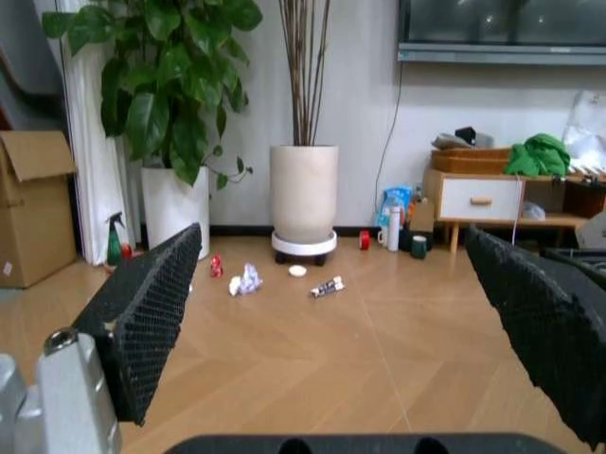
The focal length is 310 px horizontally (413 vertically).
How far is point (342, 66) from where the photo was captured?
6.661 feet

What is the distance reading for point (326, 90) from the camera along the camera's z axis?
6.744ft

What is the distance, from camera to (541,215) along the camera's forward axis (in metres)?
1.861

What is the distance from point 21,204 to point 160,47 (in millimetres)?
838

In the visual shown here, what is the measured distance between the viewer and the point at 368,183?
2.154 meters

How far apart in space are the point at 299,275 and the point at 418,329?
632 mm

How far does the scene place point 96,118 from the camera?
1.584 meters

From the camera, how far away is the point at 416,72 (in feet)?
6.662

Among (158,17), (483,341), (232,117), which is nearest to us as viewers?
(483,341)

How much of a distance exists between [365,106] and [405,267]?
87.0 cm

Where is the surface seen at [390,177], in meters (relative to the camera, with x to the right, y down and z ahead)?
(0.630, -0.276, 2.146)

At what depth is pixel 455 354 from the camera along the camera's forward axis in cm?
106.5

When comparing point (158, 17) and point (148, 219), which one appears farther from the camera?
point (148, 219)

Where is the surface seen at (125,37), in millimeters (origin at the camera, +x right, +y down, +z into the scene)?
(-836, -688, 1440)

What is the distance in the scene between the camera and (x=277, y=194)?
169.5 cm

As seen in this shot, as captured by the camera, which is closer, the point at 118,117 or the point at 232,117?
the point at 118,117

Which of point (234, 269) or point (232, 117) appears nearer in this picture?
point (234, 269)

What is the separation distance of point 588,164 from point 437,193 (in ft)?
3.069

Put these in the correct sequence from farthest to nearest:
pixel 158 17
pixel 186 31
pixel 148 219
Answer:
pixel 148 219 > pixel 186 31 > pixel 158 17

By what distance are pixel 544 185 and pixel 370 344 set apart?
5.704 ft

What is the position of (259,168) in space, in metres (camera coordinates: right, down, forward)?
(-0.286, -0.319, 2.139)

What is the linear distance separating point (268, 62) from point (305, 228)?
932 millimetres

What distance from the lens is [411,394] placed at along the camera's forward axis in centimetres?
89.7
